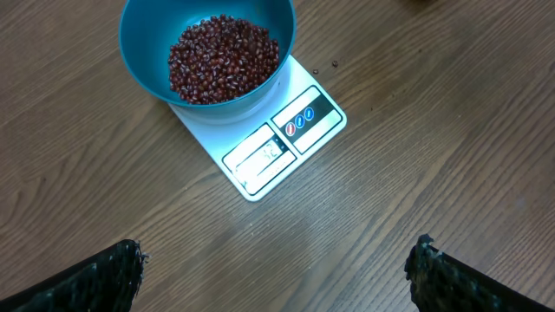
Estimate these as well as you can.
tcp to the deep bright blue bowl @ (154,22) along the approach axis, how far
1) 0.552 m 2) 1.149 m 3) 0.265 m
3)
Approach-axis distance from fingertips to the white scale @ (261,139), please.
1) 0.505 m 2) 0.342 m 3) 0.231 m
3)
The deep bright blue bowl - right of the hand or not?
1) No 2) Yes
1)
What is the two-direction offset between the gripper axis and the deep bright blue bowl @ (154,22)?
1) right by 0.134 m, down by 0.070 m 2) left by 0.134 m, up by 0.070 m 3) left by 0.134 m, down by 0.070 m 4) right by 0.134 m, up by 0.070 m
2)
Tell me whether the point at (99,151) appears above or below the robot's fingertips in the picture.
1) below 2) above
2)
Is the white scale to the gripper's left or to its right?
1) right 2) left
2)
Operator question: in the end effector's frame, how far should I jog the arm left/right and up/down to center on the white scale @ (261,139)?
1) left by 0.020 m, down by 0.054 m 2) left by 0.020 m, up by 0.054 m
1)
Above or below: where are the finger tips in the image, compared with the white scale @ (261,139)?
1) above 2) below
2)
